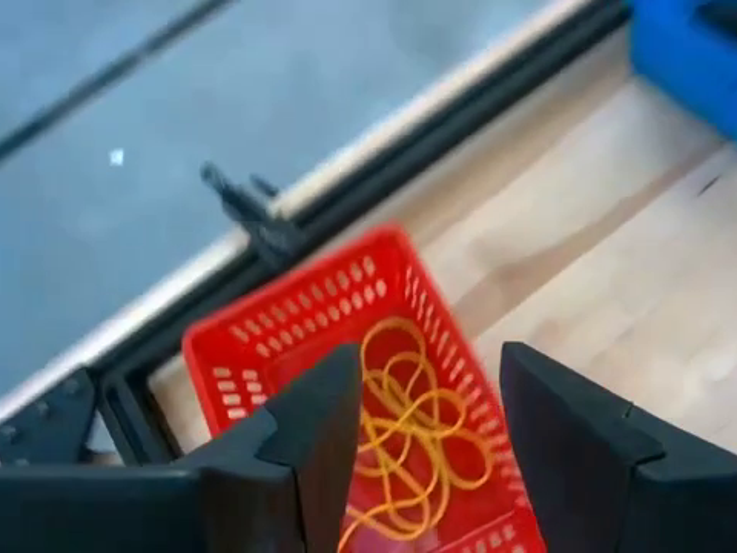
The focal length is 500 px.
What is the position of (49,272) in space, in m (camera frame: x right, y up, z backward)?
(-0.870, 0.010, -1.391)

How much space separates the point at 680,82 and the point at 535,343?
16.4cm

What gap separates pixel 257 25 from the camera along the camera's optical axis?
1.532m

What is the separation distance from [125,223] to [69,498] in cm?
151.2

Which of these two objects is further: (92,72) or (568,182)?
(92,72)

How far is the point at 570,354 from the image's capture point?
9.74 inches

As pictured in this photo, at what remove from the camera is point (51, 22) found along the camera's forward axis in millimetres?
1702

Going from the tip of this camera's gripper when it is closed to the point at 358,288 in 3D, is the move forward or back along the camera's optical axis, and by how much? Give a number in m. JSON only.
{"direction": "forward", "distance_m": 0.143}

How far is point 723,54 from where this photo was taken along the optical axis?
0.224m

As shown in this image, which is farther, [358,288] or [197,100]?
[197,100]

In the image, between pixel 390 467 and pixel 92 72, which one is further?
pixel 92 72

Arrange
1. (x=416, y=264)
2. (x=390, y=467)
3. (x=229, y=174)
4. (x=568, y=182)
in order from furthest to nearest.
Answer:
(x=229, y=174) → (x=568, y=182) → (x=390, y=467) → (x=416, y=264)

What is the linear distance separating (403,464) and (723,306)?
17.9 centimetres

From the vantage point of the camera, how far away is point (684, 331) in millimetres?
240

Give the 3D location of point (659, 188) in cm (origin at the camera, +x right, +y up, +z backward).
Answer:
(16.0, 4.8, -26.5)

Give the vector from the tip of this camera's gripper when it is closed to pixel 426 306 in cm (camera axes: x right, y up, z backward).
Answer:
(1.2, 0.6, -12.1)

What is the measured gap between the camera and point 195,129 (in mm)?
1448

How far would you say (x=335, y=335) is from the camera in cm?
26.9

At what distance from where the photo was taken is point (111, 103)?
5.056 feet

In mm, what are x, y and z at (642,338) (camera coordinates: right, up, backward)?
(138, -31, -243)

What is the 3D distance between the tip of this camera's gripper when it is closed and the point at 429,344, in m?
0.149

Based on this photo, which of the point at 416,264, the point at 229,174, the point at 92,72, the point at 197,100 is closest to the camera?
the point at 416,264

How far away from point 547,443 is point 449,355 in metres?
0.148

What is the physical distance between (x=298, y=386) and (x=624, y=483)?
4.9cm

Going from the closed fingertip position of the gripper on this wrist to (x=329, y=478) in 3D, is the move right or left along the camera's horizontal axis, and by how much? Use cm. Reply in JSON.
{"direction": "left", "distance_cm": 2.1}

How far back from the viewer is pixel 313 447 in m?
0.064

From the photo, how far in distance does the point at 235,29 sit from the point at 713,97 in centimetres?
156.7
